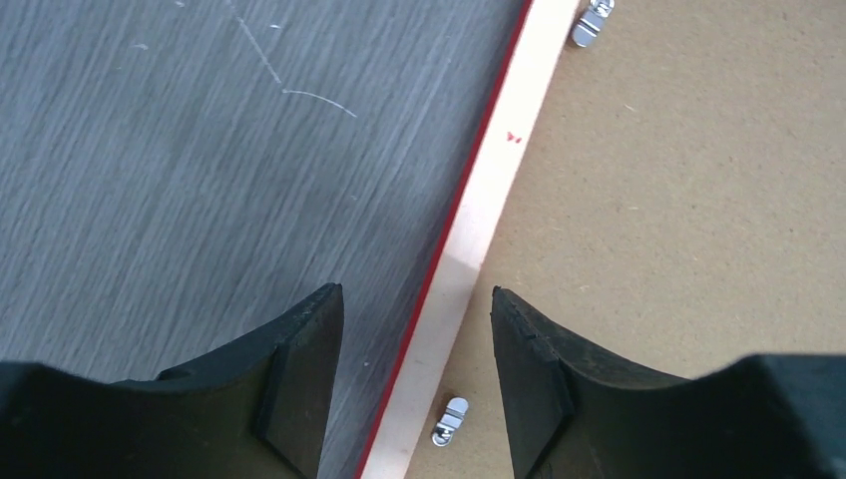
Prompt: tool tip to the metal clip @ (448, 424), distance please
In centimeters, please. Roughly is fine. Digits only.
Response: 6

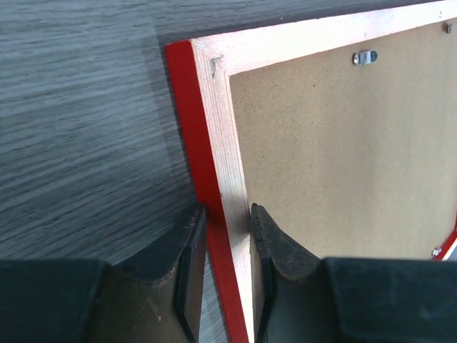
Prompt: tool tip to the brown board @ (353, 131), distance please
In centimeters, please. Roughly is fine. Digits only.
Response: 12

